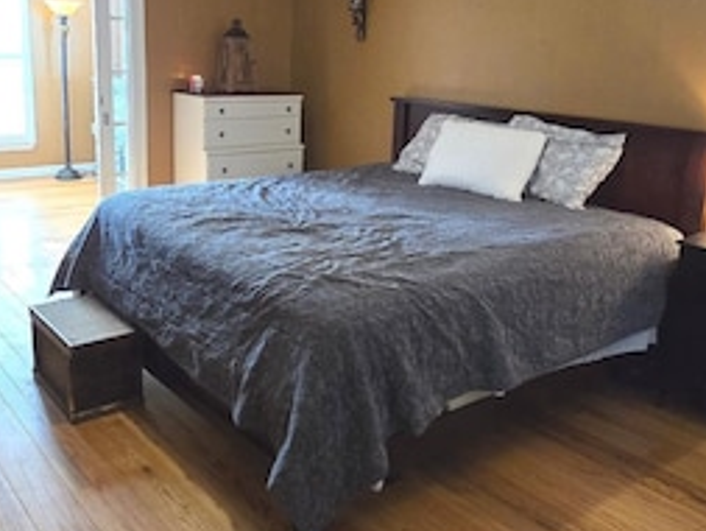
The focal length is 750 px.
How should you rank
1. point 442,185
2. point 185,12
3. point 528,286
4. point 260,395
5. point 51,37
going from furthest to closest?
point 51,37
point 185,12
point 442,185
point 528,286
point 260,395

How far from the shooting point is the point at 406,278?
2.41 m

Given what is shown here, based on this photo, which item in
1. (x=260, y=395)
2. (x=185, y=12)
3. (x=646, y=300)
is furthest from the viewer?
(x=185, y=12)

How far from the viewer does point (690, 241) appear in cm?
311

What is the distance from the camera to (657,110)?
11.7ft

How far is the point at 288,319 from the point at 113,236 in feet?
4.17

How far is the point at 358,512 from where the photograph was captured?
7.96 feet

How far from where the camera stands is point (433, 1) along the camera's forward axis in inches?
176

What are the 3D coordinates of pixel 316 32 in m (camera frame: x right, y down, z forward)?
(-0.27, -1.69, 5.35)

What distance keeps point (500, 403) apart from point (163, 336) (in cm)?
123

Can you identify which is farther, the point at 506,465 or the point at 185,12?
the point at 185,12

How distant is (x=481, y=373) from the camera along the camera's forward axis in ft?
8.17

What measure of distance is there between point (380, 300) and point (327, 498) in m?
0.58

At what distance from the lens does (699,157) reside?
3.36m

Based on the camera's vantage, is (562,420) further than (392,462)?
Yes

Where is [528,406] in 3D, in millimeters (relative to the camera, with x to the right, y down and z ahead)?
(644, 515, 2870)

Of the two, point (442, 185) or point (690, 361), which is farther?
point (442, 185)

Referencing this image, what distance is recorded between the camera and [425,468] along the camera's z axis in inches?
106

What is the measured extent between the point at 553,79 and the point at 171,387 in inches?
97.9

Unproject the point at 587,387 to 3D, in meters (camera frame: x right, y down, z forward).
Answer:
(0.99, 0.51, 3.31)

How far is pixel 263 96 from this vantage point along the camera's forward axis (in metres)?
5.08

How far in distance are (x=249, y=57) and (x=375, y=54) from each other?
3.17ft

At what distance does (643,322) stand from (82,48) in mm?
6420
